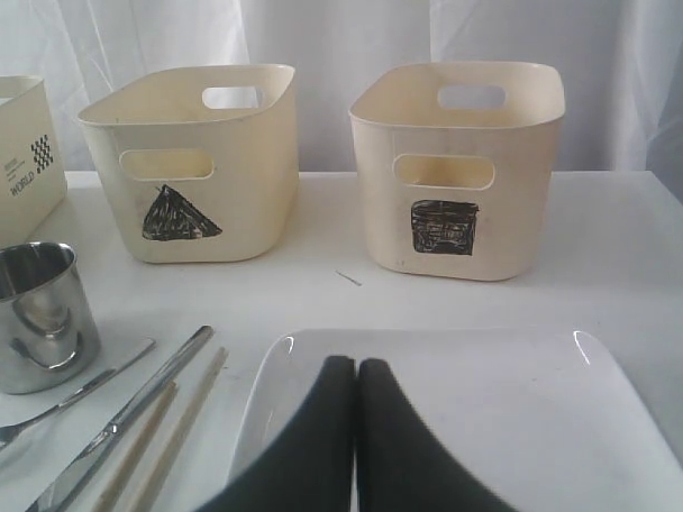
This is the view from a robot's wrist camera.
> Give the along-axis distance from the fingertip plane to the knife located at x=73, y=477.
around 17.2 centimeters
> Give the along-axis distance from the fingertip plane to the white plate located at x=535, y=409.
around 20.9 centimeters
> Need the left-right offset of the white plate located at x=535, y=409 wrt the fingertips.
right 12.3 centimeters
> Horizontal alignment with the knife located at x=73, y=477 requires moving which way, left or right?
left
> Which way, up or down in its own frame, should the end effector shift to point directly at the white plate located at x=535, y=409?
down
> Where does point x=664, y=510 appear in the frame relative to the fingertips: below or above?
below
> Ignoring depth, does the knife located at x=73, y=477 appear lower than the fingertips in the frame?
yes
